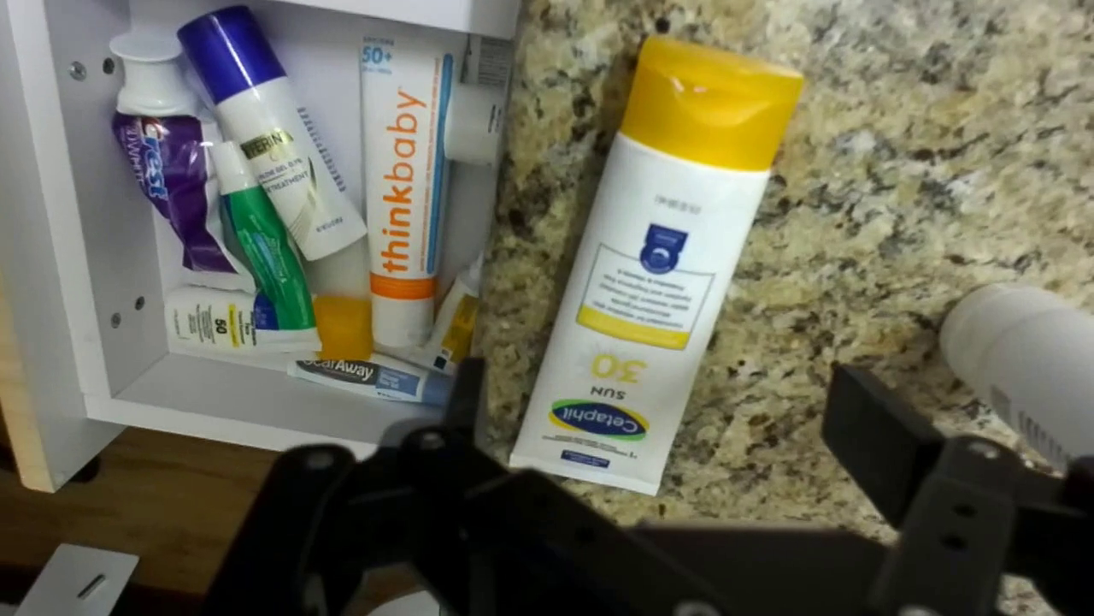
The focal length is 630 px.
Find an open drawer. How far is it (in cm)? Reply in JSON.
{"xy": [239, 398], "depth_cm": 36.7}
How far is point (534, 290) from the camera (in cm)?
21.9
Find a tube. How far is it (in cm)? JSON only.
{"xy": [644, 291], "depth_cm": 19.0}
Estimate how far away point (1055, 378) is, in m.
0.177
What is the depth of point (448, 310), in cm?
34.8
